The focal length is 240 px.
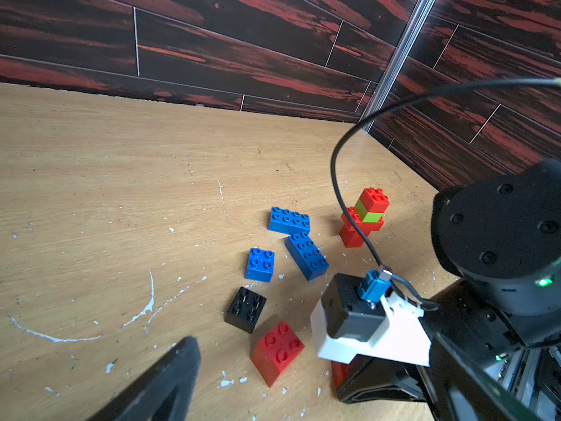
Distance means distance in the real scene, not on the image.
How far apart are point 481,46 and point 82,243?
92.9 centimetres

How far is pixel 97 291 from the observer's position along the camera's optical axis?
0.24m

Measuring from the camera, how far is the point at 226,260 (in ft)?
0.99

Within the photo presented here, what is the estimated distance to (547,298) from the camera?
0.332ft

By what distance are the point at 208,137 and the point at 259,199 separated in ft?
0.60

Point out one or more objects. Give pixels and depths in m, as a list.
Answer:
- loose red square (277, 352): 0.206 m

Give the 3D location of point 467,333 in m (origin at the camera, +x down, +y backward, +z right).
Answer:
(0.082, -0.153, 0.133)

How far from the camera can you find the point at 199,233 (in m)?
0.32

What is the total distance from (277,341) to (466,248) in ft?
0.55

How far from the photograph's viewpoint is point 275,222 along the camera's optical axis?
345 mm

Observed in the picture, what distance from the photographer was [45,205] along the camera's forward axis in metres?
0.29

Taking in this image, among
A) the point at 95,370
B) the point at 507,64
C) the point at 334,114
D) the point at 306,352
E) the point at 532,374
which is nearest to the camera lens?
the point at 95,370

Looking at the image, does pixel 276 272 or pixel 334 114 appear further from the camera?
pixel 334 114

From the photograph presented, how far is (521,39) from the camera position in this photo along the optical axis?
51.7 centimetres

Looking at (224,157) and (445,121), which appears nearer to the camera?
(224,157)

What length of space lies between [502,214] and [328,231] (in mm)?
286

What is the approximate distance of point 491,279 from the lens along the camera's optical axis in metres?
0.11

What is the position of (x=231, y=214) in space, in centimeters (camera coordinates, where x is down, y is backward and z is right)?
(0.6, -36.0, -7.0)
